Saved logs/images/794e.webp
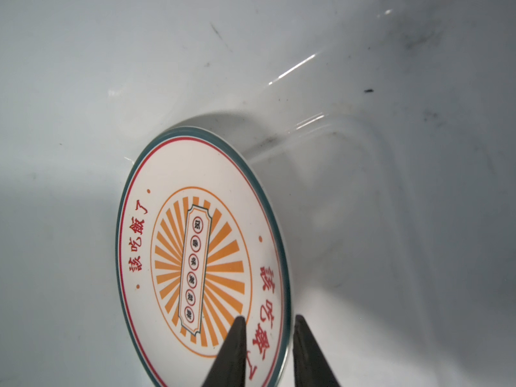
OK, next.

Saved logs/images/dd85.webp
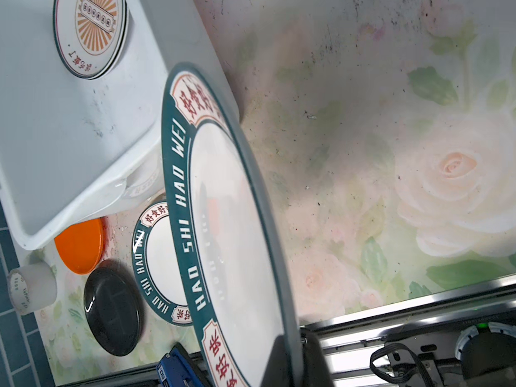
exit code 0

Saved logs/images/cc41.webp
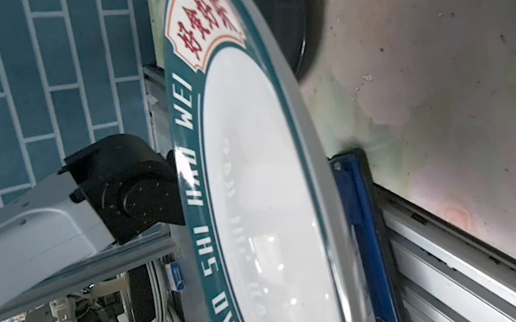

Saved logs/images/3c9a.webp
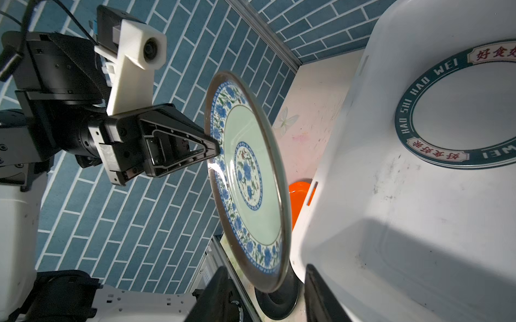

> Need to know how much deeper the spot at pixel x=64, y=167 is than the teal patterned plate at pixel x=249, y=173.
About 32.0cm
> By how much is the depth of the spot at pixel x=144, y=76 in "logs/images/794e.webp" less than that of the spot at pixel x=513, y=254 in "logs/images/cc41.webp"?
9.7cm
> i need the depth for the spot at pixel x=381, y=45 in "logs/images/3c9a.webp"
About 28.8cm
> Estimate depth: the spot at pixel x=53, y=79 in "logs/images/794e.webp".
About 10.7cm
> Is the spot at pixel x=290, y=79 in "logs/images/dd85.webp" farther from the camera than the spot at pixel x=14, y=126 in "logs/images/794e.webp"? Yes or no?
Yes
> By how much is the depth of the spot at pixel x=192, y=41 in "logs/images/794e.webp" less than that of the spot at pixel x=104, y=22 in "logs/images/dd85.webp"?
37.7cm
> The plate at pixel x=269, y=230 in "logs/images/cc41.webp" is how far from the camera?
About 17.1cm
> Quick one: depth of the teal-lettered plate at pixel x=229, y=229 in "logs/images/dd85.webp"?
About 17.0cm
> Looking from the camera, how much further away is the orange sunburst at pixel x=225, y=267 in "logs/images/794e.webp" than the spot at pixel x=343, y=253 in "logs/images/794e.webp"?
About 2.9cm
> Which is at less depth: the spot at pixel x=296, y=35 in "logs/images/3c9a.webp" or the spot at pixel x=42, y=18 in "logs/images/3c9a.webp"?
The spot at pixel x=42, y=18 in "logs/images/3c9a.webp"
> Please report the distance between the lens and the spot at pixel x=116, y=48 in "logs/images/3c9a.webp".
About 15.2cm
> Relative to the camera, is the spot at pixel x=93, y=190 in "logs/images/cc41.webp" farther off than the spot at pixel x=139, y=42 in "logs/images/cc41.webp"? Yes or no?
No
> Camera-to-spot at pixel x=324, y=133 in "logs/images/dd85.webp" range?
About 32.2cm
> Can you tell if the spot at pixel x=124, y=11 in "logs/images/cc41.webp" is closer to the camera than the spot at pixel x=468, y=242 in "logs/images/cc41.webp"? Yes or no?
No
